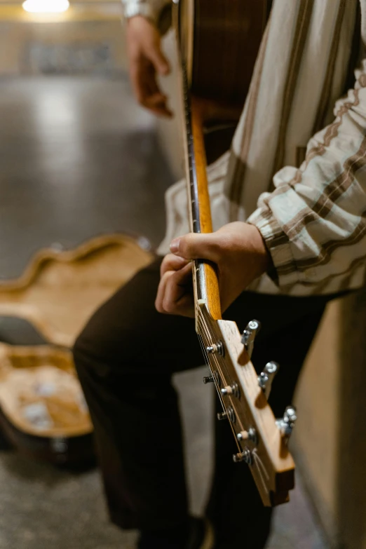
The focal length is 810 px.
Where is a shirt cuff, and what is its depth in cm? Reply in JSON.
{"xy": [276, 247], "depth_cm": 87.6}
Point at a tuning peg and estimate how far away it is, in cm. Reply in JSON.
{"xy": [250, 336], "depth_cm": 72.2}
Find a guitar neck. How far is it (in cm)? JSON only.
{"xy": [199, 199], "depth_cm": 92.0}
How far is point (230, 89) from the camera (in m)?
1.150
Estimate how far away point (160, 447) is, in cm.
121.6
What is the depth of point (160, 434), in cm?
120.7
